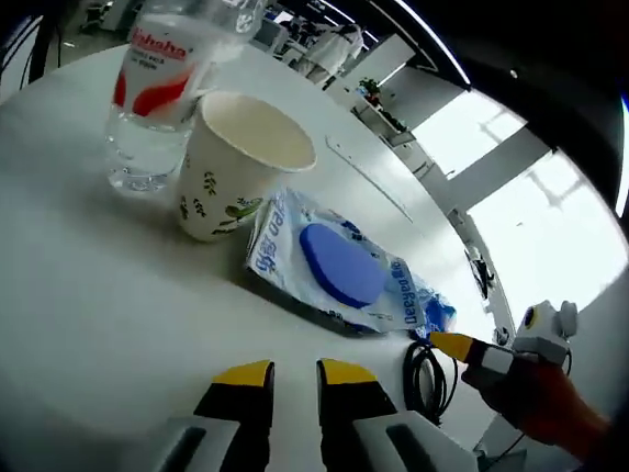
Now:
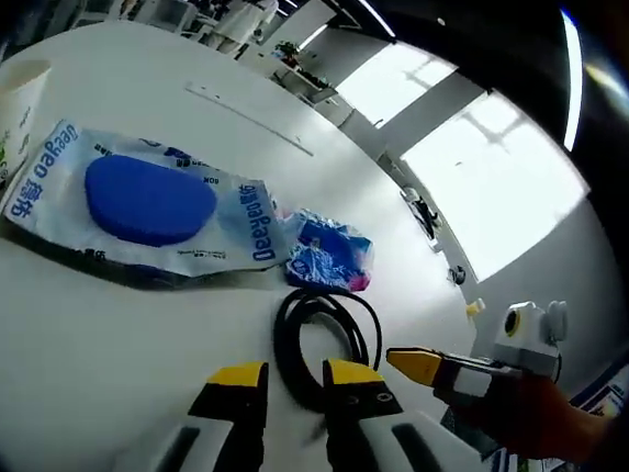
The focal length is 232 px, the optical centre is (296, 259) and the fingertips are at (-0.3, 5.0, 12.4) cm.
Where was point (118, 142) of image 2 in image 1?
[314, 208]
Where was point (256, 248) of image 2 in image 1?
[406, 314]
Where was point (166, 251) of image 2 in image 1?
[363, 313]
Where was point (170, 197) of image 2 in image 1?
[361, 270]
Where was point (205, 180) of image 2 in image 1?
[372, 255]
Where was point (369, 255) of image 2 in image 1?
[452, 320]
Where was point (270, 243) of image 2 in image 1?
[414, 312]
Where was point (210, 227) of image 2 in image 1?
[382, 296]
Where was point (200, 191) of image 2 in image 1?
[373, 266]
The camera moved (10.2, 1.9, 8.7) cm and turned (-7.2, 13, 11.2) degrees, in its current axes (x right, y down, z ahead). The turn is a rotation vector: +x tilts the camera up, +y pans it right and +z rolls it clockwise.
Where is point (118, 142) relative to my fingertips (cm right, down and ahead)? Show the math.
Match in image 1: (314, 208)
Lens distortion: too large to triangulate
Depth ≈ 13.4 cm
Right of the camera ≈ -15.2 cm
Down from the camera ≈ -10.0 cm
From the fingertips = (right, down, depth) − fingertips = (-15.2, -10.0, 13.4) − (-0.3, 5.0, 12.4) = (-14.9, -15.0, 1.0) cm
Between the fingers? no
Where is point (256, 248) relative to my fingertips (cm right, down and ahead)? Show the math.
Match in image 1: (406, 314)
Lens distortion: too large to triangulate
Depth ≈ 17.0 cm
Right of the camera = (x − centre x) × depth ÷ focal length = (256 − 296) × 17.0 ÷ 232 = -2.9 cm
Down from the camera = (y − centre y) × depth ÷ focal length = (248 − 259) × 17.0 ÷ 232 = -0.8 cm
From the fingertips = (right, down, depth) − fingertips = (-2.9, -0.8, 17.0) − (-0.3, 5.0, 12.4) = (-2.6, -5.8, 4.6) cm
Between the fingers? no
